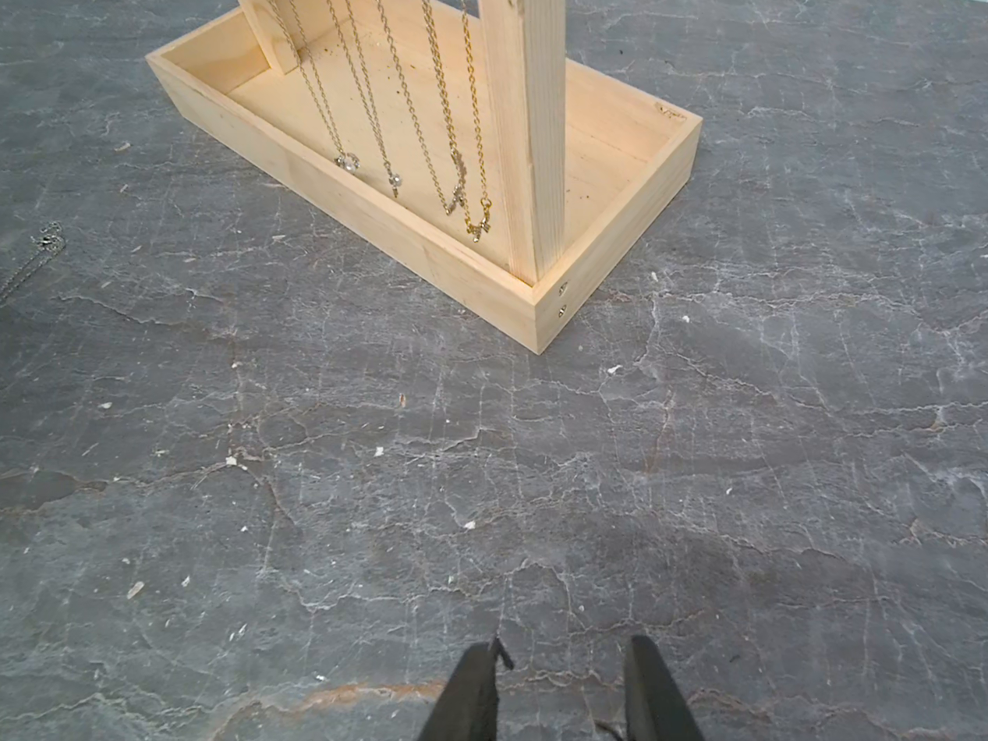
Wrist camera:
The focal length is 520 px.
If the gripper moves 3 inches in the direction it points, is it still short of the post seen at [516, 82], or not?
Yes.
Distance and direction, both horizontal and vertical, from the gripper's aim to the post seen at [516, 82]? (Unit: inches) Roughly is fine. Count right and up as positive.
-1, 4
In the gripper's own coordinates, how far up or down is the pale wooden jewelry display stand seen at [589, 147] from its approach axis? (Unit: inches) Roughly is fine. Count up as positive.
3
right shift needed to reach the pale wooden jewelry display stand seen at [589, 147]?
Yes.
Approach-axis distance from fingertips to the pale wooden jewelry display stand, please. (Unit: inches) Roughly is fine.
12
